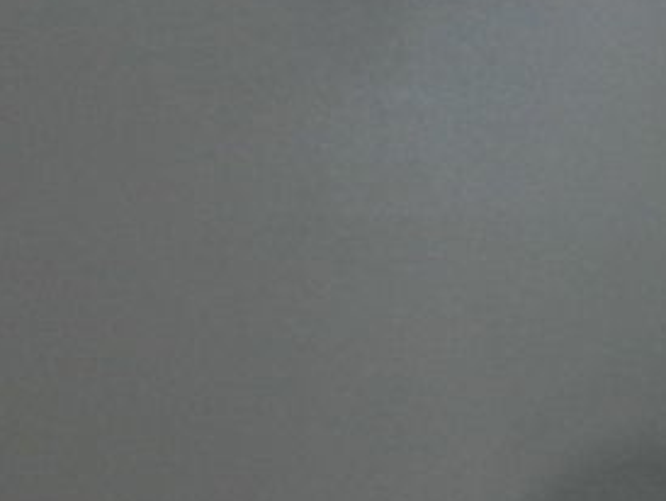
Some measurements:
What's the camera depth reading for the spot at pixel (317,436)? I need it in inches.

13.4

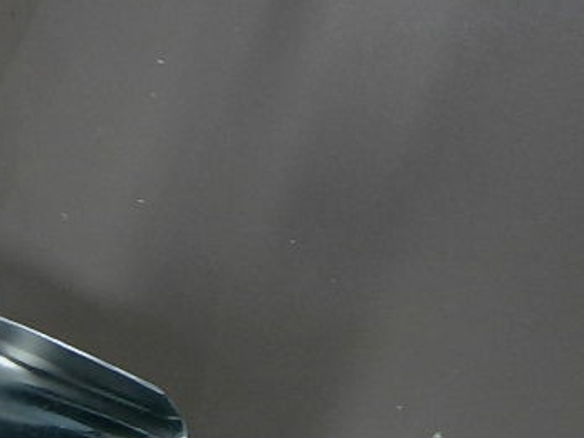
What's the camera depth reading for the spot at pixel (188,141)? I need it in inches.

13.6

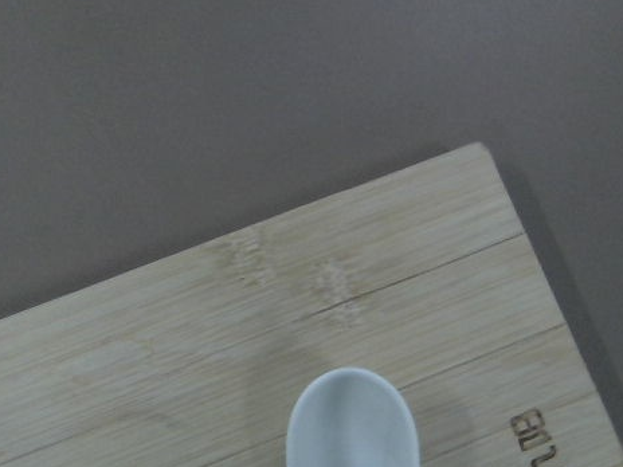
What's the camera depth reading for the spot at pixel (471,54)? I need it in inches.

8.6

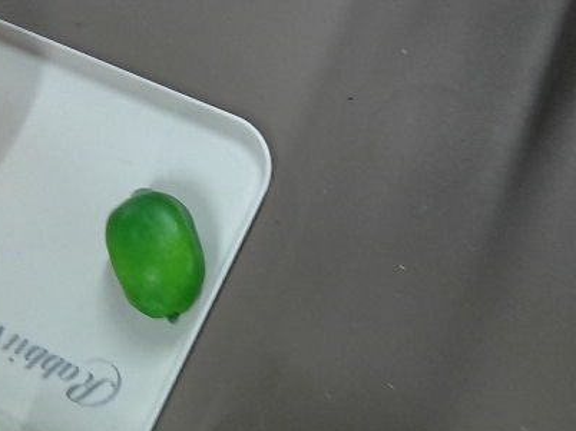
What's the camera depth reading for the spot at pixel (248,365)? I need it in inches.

14.3

